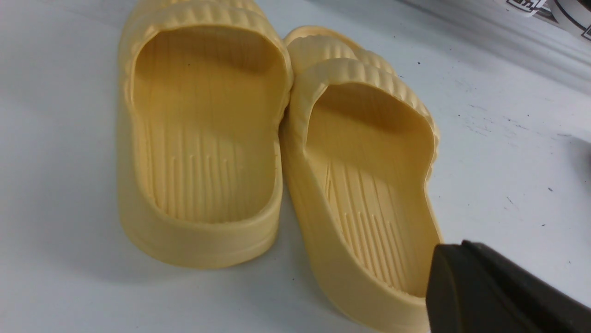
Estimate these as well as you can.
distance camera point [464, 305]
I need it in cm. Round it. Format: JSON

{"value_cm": 9}

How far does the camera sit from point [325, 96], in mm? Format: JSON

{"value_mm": 294}

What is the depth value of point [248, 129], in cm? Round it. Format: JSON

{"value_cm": 25}

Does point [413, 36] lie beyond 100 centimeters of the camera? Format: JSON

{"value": false}

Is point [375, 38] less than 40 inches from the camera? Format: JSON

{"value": true}

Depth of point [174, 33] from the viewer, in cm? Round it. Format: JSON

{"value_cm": 27}

